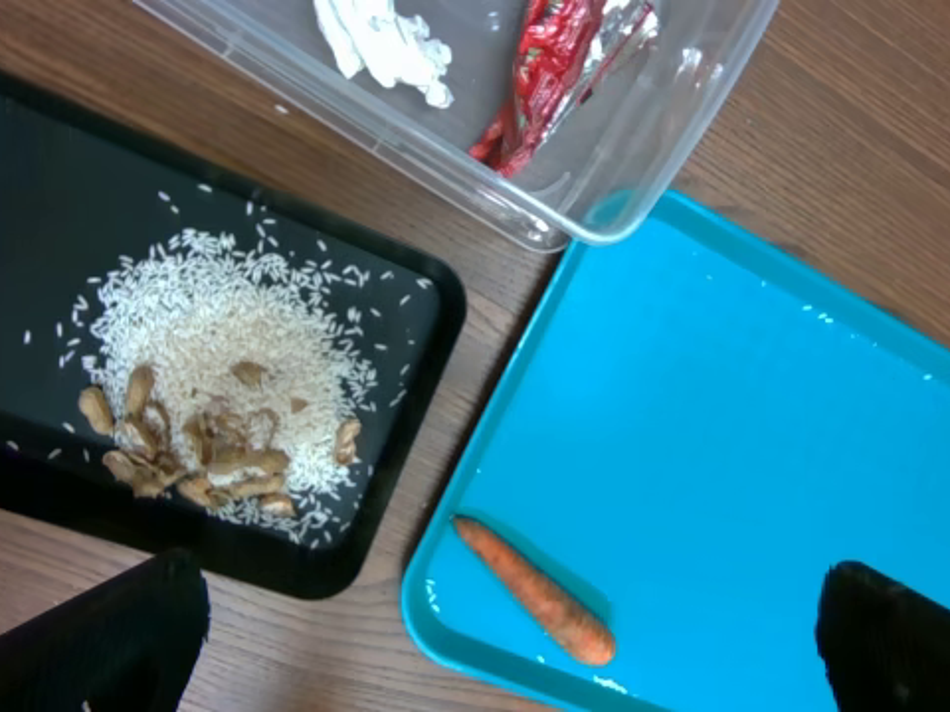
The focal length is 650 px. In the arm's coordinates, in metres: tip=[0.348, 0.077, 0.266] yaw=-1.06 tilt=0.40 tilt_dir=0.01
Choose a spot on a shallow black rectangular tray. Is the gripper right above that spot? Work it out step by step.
Shallow black rectangular tray: pixel (4, 161)
Going straight down, the gripper lands at: (416, 366)
Error right in the picture ~ -0.199 m
Error up in the picture ~ 0.105 m
Picture right, in the arm's axes = (cos(yaw), sin(yaw)) = (cos(-1.06), sin(-1.06)) = (0.489, -0.872)
Picture up, in the arm's axes = (-sin(yaw), cos(yaw)) = (0.872, 0.489)
Move = error right * picture right + error up * picture up = -0.199 * (0.489, -0.872) + 0.105 * (0.872, 0.489) = (-0.006, 0.225) m
Target = tip + move = (0.348, 0.077) + (-0.006, 0.225) = (0.342, 0.302) m
Distance to move = sqrt((-0.006)**2 + 0.225**2) = 0.225 m
Lined up (within 0.02 m)? 0.225 >= 0.02, so no
